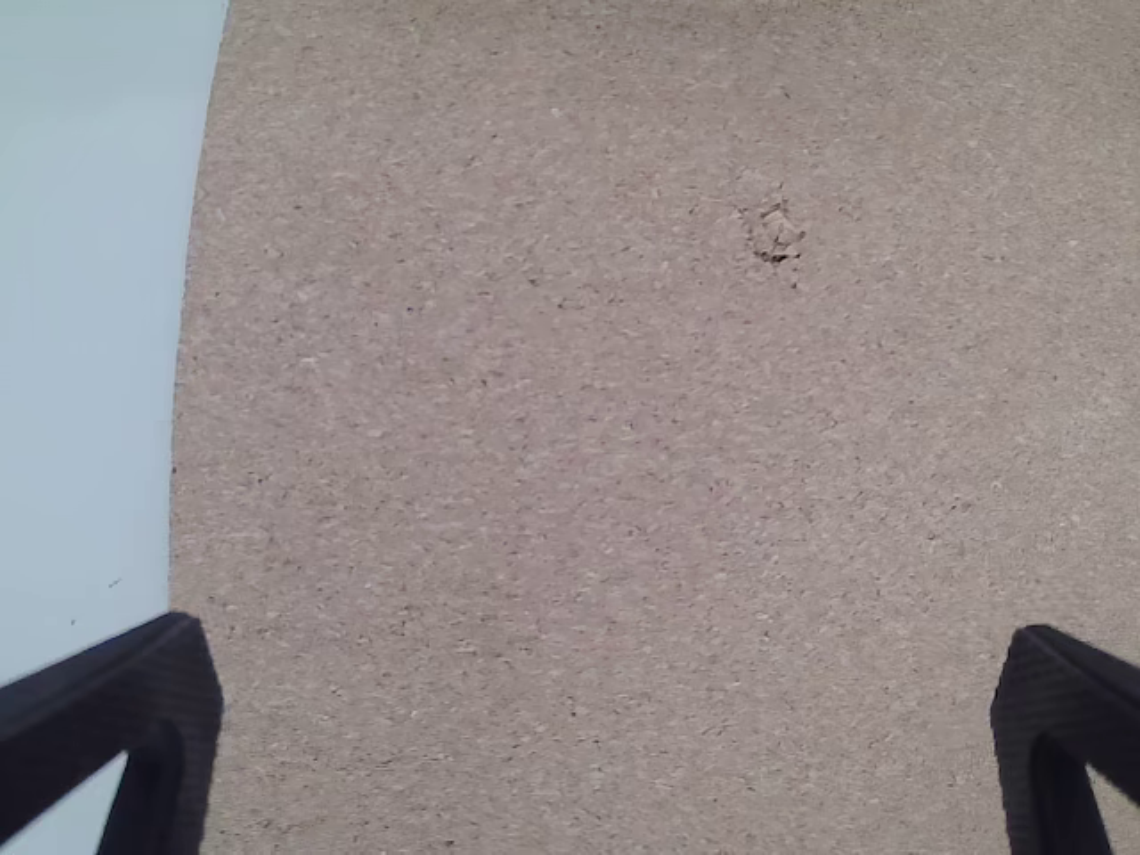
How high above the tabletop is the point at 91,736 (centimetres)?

11.8

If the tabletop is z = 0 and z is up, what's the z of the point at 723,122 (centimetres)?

0.0

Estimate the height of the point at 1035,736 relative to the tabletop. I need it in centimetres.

10.8

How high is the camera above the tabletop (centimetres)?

19.0

